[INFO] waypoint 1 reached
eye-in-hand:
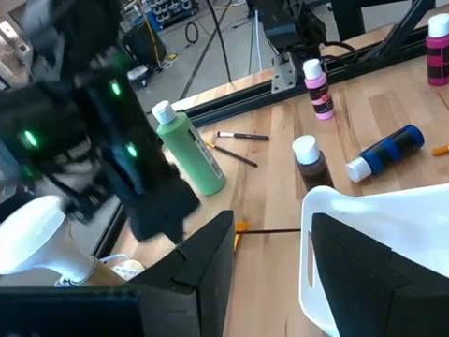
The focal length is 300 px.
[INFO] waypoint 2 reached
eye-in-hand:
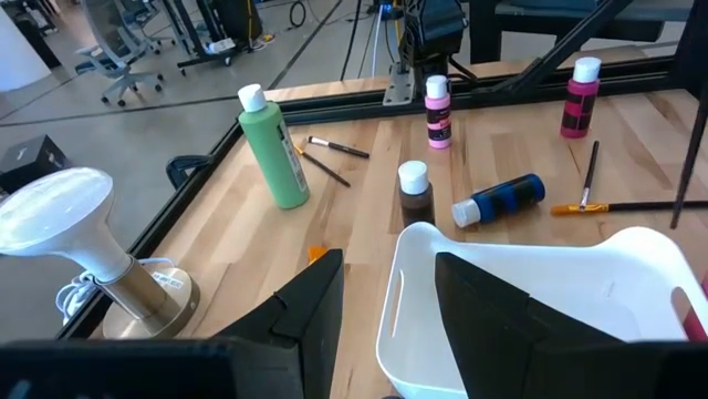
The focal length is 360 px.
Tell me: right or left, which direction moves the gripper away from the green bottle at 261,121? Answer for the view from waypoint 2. Right.
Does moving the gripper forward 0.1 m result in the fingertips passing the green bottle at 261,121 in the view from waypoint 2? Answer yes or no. No.
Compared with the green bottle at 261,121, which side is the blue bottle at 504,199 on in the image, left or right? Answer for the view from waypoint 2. Right.
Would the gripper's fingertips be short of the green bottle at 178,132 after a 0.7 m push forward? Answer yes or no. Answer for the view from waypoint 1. No.
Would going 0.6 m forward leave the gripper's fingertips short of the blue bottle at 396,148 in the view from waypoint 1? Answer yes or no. No.
